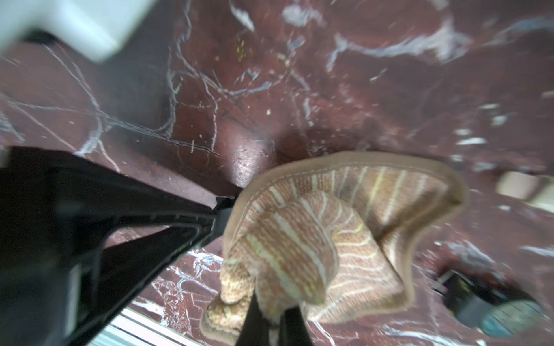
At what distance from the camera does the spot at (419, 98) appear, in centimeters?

11 centimeters.

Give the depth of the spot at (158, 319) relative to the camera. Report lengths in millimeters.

225 millimeters.

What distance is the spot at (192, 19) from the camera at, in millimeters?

107 millimeters.

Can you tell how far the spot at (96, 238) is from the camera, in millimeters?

66 millimeters.

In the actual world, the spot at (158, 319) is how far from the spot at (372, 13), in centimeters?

32 centimeters.

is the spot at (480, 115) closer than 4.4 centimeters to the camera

Nope.

